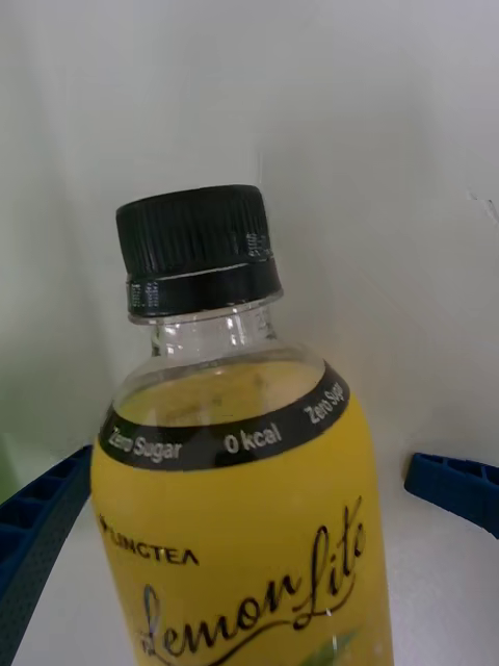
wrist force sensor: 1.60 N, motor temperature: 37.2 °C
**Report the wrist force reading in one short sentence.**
The wrist force sensor reads 1.60 N.

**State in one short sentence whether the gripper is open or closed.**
The gripper is open.

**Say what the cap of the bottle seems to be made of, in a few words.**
Black plastic

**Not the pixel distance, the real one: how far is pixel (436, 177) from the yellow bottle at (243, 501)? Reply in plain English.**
The direct distance between pixel (436, 177) and the yellow bottle at (243, 501) works out to 91 mm.

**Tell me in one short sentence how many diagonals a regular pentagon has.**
A regular pentagon has five diagonals.

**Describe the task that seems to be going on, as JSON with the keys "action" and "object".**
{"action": "reaching to grasp", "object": "drink"}

